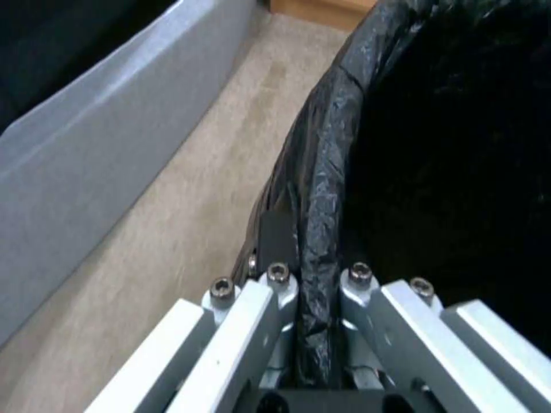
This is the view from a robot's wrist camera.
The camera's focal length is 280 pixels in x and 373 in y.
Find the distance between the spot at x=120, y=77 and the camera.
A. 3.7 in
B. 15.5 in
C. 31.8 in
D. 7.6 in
B. 15.5 in
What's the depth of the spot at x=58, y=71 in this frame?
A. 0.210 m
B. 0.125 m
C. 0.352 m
C. 0.352 m
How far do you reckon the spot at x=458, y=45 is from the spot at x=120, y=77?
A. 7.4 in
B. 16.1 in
B. 16.1 in
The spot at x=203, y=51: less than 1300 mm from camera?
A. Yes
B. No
A. Yes
